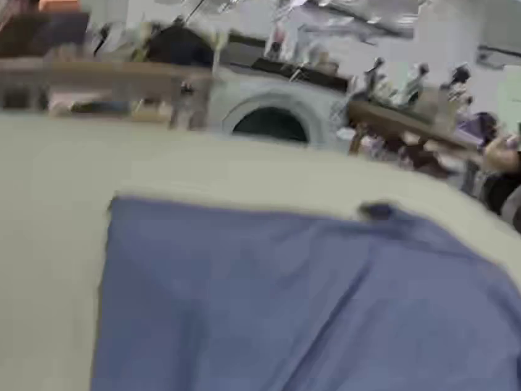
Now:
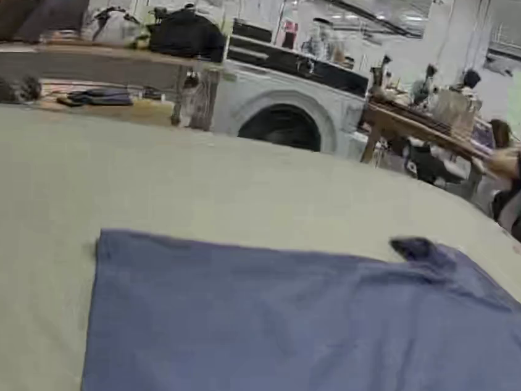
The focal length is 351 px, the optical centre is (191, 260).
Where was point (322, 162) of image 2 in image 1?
[306, 149]
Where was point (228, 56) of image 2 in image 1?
[219, 63]
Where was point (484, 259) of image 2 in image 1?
[454, 226]
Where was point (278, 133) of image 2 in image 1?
[268, 133]
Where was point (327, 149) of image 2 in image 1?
[314, 144]
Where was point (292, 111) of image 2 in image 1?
[280, 113]
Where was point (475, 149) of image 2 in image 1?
[458, 140]
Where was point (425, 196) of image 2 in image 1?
[399, 175]
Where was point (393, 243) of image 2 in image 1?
[362, 207]
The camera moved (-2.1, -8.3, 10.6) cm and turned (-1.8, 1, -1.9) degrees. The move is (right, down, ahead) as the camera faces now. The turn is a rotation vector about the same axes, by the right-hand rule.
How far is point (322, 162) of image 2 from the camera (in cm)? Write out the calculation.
Same point in image 1: (306, 149)
Lens distortion: too large to triangulate
Depth by eye ≈ 92.0 cm
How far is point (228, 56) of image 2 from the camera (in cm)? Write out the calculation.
Same point in image 1: (219, 63)
Lens distortion: too large to triangulate
Depth by eye ≈ 108.3 cm
